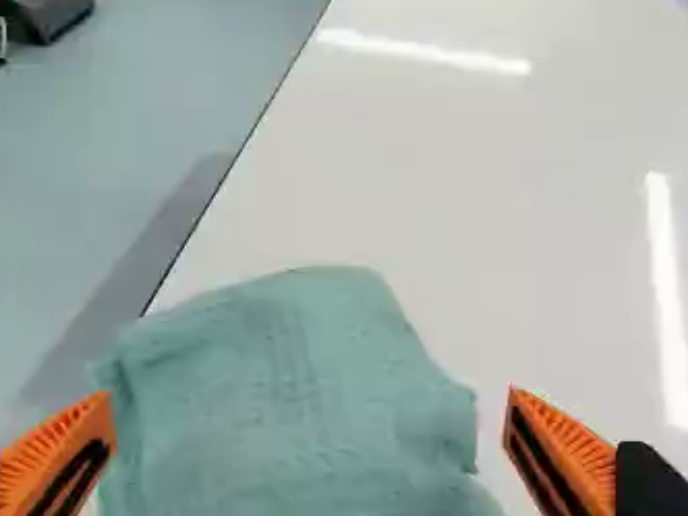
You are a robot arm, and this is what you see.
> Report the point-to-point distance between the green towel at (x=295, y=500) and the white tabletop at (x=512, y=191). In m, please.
0.248 metres
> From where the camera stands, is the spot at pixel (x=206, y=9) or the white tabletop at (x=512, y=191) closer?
the white tabletop at (x=512, y=191)
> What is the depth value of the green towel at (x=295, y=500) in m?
0.154 metres
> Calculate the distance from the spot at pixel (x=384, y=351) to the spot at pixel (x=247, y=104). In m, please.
1.682 metres
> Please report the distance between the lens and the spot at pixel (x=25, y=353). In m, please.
1.071 metres
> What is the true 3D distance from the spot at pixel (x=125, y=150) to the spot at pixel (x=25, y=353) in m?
0.750 metres
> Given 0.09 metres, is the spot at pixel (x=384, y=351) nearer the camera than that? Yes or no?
no
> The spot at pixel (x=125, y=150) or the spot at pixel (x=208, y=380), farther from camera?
the spot at pixel (x=125, y=150)
